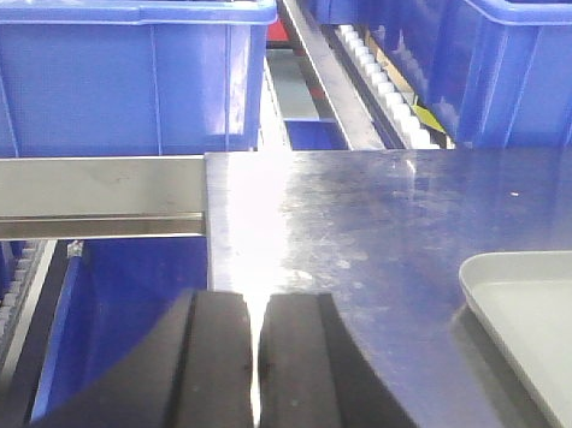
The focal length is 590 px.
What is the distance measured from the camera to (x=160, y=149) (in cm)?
57.5

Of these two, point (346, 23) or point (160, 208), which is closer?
point (160, 208)

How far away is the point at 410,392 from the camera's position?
12.15 inches

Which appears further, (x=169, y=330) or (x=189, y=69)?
(x=189, y=69)

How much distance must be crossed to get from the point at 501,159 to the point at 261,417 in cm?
56.6

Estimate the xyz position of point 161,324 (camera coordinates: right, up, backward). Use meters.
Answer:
(-0.022, -0.020, -0.105)

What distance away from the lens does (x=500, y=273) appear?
39.0cm

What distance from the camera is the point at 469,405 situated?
0.30m

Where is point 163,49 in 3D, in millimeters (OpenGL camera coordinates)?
(-105, 142, -496)

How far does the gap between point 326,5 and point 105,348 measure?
747 millimetres

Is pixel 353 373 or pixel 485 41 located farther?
pixel 485 41

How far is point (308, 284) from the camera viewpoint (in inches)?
15.17

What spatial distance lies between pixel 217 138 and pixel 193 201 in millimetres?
76

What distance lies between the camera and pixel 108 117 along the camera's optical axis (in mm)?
541

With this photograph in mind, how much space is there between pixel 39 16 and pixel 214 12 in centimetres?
14.3

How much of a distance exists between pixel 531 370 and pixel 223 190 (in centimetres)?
27.5

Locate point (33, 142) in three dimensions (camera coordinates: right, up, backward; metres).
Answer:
(-0.242, 0.069, -0.547)

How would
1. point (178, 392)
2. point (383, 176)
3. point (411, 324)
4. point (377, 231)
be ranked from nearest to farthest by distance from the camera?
point (178, 392) → point (411, 324) → point (377, 231) → point (383, 176)

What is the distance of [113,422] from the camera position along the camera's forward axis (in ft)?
0.24

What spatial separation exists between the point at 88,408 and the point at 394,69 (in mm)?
725

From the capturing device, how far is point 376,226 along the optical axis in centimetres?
46.1

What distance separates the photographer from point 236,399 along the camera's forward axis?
0.09 m

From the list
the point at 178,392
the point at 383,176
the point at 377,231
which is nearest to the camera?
the point at 178,392
